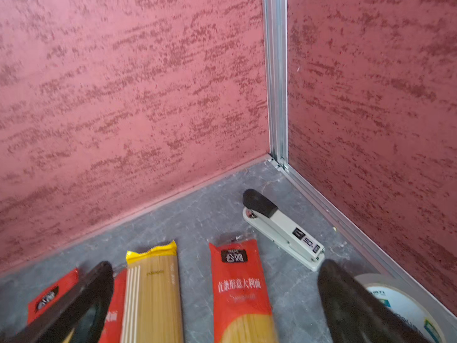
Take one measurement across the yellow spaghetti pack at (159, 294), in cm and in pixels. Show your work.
Physical size ≈ 8.3 cm
Opposite edges: (125, 294), (180, 294)
Size in pixels = 180 - 125 = 55 px
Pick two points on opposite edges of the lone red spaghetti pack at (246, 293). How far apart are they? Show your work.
Physical size ≈ 7.5 cm
Opposite edges: (213, 295), (268, 292)
Size in pixels = sqrt((268 - 213)^2 + (295 - 292)^2) = 55 px
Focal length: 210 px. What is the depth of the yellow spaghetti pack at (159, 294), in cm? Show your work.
Depth = focal length * physical size / size in pixels = 210 * 8.3 / 55 = 31.7 cm
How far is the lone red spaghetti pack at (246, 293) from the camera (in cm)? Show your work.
Depth = focal length * physical size / size in pixels = 210 * 7.5 / 55 = 28.6 cm
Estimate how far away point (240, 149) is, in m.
0.534
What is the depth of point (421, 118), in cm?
24.4
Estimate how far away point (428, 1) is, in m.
0.205
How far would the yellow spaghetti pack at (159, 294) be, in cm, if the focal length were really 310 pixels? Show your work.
Depth = focal length * physical size / size in pixels = 310 * 8.3 / 55 = 46.8 cm
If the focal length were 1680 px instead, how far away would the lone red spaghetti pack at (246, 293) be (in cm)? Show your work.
Depth = focal length * physical size / size in pixels = 1680 * 7.5 / 55 = 229.1 cm
